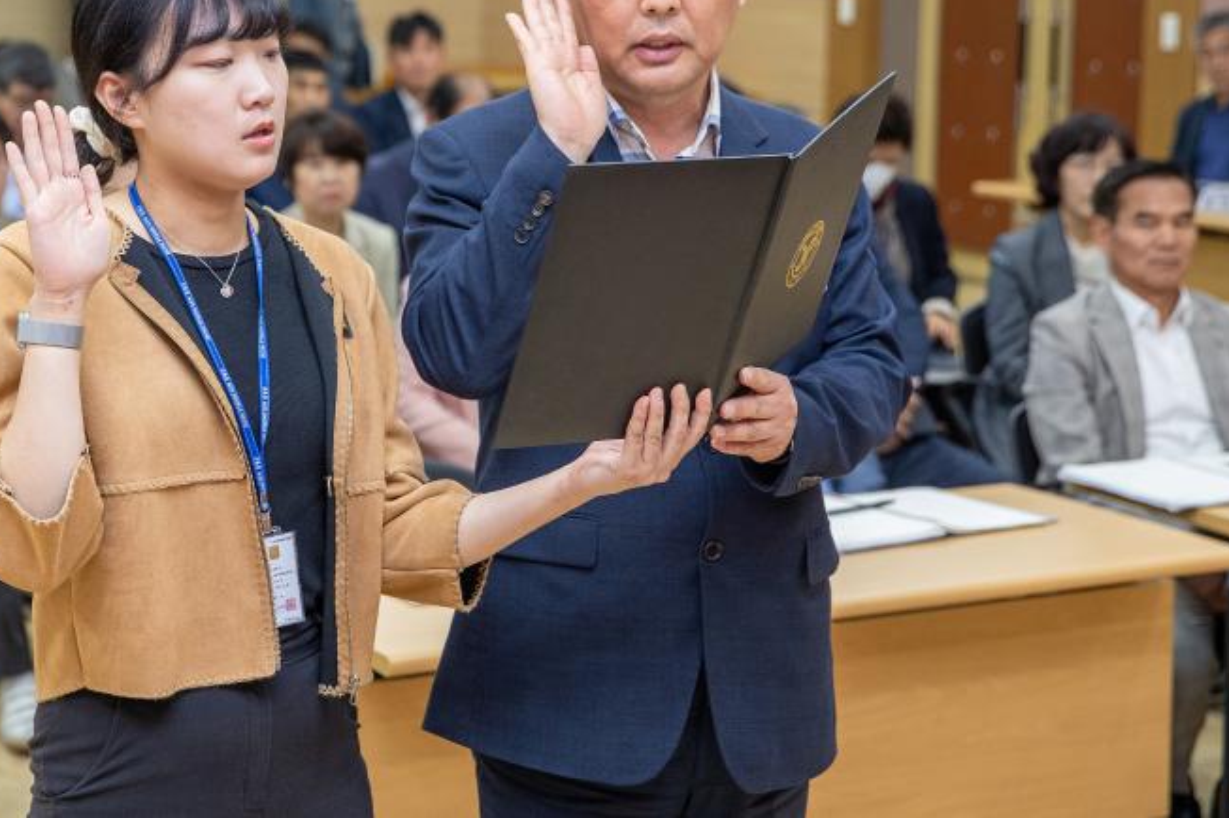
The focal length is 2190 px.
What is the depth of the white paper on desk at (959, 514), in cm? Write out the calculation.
Endpoints: (891, 491), (1029, 527)
Actual size ≈ 24.3 cm
Apparent size = √((1029 - 891)² + (527 - 491)²) = 143 px
Distance from the camera = focal length × actual size / apparent size = 2190 × 24.3 / 143 = 372.1 cm
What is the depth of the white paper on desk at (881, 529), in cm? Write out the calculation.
Endpoints: (835, 548), (945, 530)
Actual size ≈ 18.0 cm
Apparent size = √((945 - 835)² + (548 - 530)²) = 111 px
Distance from the camera = focal length × actual size / apparent size = 2190 × 18.0 / 111 = 355.1 cm
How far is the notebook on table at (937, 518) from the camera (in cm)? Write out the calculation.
Endpoints: (835, 548), (1047, 516)
Actual size ≈ 36.0 cm
Apparent size = √((1047 - 835)² + (548 - 516)²) = 214 px
Distance from the camera = focal length × actual size / apparent size = 2190 × 36.0 / 214 = 368.4 cm
